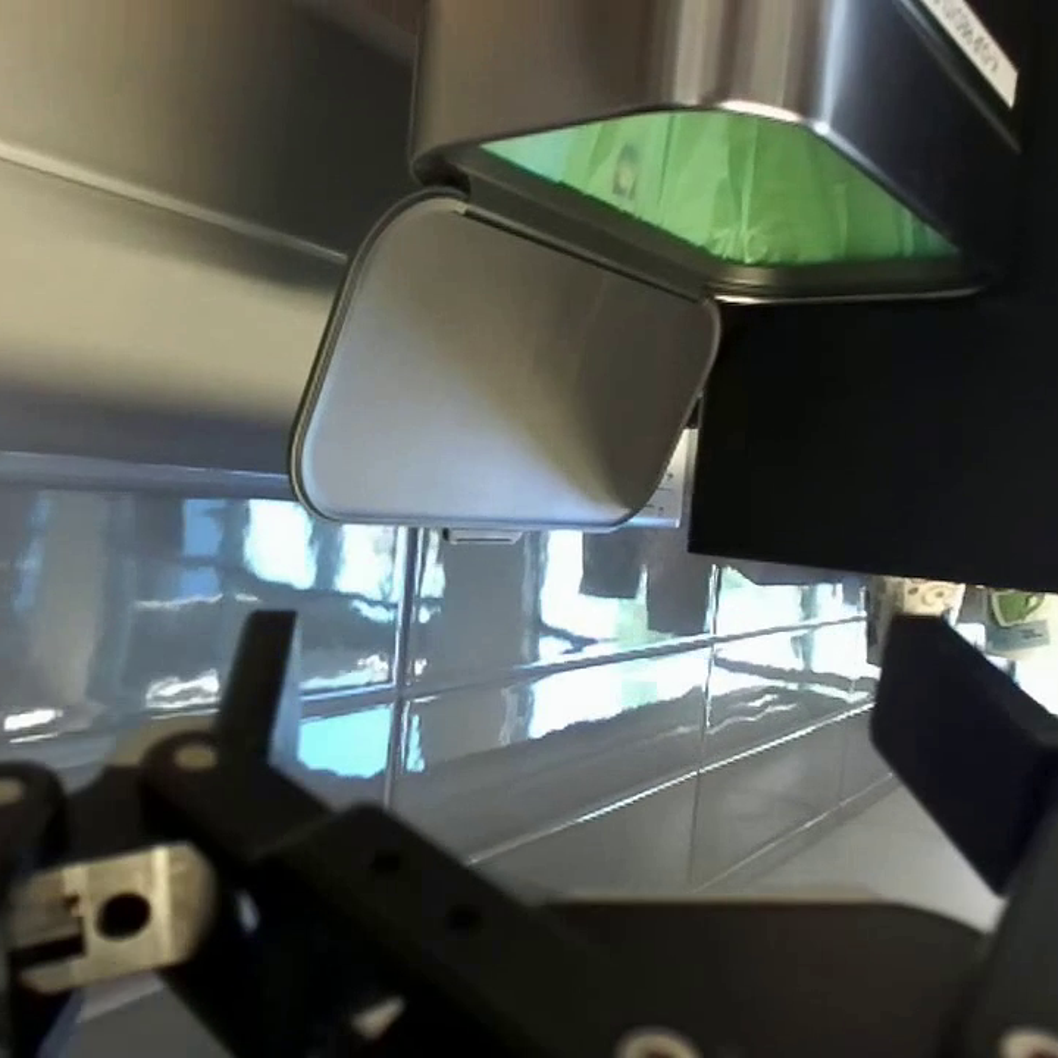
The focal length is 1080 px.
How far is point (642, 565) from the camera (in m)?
0.781
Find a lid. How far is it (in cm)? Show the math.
Position in the image: (506, 366)
Endpoints: (443, 528), (557, 250)
Span in the image = sqrt((557 - 443)^2 + (528 - 250)^2) = 300 px
True span ≈ 10.9 cm
Depth = focal length * true span / span in the image = 1080 * 10.9 / 300 = 39.2 cm
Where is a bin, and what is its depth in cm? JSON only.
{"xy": [612, 59], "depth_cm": 26.9}
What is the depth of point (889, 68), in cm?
28.3
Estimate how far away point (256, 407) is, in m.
0.461
